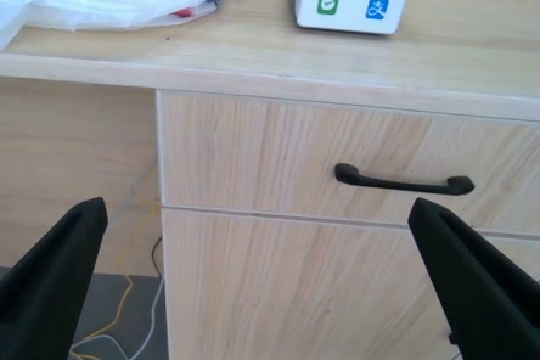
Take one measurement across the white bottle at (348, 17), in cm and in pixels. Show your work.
True size: about 9.2 cm
Edge pixels: (297, 17), (399, 17)
Size in pixels = 399 - 297 = 102 px
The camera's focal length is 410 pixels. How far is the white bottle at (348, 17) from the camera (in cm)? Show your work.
Depth = focal length * true size / size in pixels = 410 * 9.2 / 102 = 37.0 cm
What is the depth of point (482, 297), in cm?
9.7
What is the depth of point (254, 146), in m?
0.349
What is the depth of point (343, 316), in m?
0.547
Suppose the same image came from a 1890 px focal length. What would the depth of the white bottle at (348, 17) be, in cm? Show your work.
Depth = focal length * true size / size in pixels = 1890 * 9.2 / 102 = 170.5 cm
